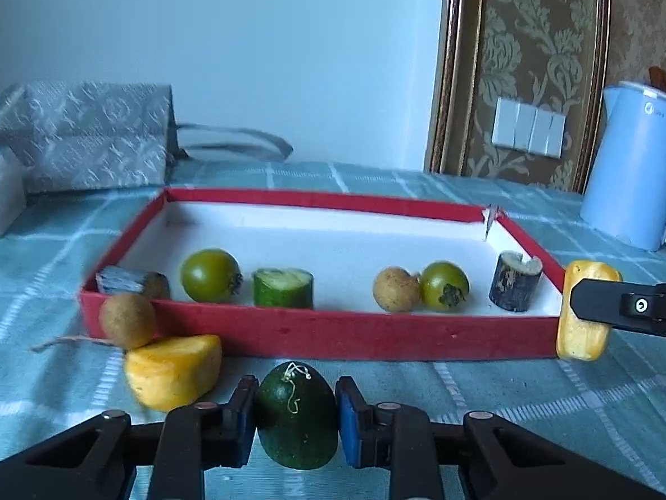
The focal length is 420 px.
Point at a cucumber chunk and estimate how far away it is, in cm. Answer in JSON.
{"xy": [283, 288], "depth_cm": 21.1}
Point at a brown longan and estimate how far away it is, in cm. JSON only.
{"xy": [395, 289], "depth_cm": 25.2}
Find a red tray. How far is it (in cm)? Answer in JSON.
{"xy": [358, 336], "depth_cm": 20.9}
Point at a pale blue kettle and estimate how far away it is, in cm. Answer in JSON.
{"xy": [642, 172], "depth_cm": 42.2}
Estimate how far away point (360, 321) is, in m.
0.203
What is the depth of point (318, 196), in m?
0.368
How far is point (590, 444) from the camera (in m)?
0.169
